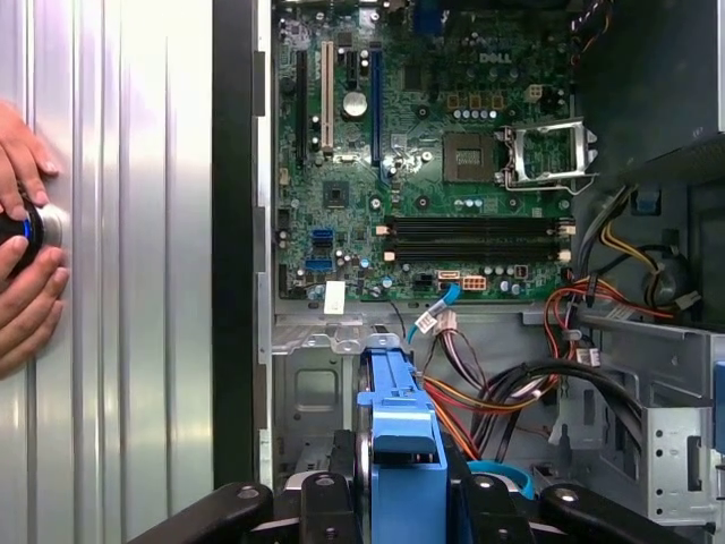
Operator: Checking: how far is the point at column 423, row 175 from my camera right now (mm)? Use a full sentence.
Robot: Seen from the camera, the point at column 423, row 175 lies at a depth of 369 millimeters.
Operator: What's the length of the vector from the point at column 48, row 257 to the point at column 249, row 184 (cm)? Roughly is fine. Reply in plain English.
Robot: Straight-line distance, the point at column 48, row 257 to the point at column 249, row 184: 26 centimeters.
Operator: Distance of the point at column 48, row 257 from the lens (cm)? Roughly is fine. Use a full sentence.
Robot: In this image, the depth of the point at column 48, row 257 is roughly 37 centimeters.
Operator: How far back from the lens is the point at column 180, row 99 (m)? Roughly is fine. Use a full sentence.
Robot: Relative to the camera, the point at column 180, row 99 sits at a depth of 0.38 meters.
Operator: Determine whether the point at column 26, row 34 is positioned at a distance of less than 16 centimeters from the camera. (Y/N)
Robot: N
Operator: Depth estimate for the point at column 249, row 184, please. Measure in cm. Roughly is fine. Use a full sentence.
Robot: In camera coordinates, the point at column 249, row 184 has a depth of 21 centimeters.
